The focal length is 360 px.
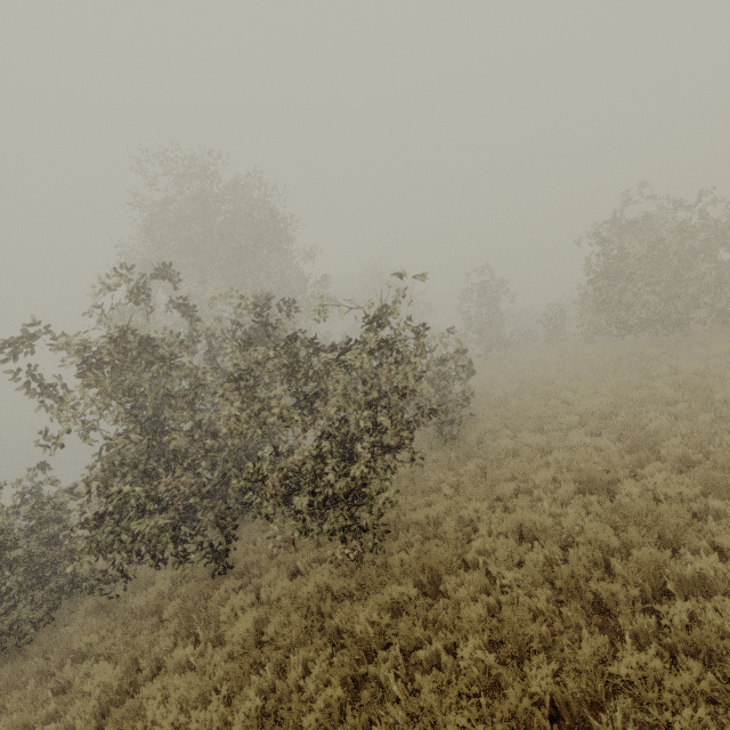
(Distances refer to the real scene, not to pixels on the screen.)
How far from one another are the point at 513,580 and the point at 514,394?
1178cm

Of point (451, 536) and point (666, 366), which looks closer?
point (451, 536)

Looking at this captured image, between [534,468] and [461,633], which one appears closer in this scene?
[461,633]

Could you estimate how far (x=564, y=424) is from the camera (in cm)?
1084

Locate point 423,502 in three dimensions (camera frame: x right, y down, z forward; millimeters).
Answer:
(1503, 3516, 9336)

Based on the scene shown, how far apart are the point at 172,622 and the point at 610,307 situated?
1890 centimetres

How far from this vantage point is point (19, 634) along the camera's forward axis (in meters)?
8.37

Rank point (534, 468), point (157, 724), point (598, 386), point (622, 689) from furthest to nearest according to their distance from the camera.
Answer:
point (598, 386), point (534, 468), point (157, 724), point (622, 689)

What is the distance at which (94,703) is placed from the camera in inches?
234

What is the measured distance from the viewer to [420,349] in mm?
7391

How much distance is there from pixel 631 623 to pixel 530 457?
5.44 m

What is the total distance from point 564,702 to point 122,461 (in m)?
8.27

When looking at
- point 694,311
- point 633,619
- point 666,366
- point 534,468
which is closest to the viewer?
point 633,619

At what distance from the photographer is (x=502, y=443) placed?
10.7 metres

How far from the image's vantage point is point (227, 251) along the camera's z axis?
20.3 m

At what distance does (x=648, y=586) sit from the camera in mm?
4887

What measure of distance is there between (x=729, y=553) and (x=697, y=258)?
53.6ft

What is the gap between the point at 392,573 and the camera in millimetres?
6793

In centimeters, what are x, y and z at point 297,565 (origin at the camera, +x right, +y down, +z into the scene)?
(-161, 475, 866)

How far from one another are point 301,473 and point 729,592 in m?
6.54

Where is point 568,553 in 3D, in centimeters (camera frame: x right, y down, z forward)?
(354, 328, 634)

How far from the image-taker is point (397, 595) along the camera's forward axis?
6.05 m

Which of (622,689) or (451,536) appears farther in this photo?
(451,536)
